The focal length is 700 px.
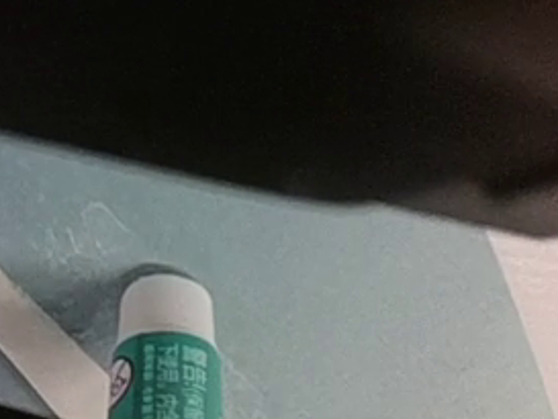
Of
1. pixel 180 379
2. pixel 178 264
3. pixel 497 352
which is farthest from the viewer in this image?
pixel 497 352

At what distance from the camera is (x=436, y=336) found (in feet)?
0.48

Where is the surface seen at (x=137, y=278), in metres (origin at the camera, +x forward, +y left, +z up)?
(0.127, 0.026, -0.013)

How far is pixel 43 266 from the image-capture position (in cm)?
12.4

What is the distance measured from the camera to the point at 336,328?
0.459 feet

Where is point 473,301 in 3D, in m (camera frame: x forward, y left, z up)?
(0.143, -0.041, -0.020)

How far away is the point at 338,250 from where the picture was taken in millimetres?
132

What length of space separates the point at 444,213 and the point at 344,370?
4.0 centimetres

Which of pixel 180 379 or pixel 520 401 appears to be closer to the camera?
pixel 180 379

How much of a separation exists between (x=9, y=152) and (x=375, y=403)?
0.309ft

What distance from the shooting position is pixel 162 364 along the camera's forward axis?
0.11m

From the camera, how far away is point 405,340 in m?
0.14

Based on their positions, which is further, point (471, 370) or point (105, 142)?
point (471, 370)

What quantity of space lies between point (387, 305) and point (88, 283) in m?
0.06

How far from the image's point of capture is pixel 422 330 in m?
0.14

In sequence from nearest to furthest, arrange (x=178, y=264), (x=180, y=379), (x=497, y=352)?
(x=180, y=379) < (x=178, y=264) < (x=497, y=352)

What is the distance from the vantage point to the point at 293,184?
0.407 feet

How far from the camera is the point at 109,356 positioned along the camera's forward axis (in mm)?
135

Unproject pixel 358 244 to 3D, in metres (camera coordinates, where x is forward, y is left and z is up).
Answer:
(0.132, -0.015, -0.007)

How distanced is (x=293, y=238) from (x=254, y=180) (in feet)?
0.05

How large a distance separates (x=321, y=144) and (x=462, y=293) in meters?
0.05

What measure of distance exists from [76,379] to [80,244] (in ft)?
0.10

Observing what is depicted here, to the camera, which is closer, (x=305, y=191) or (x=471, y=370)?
(x=305, y=191)
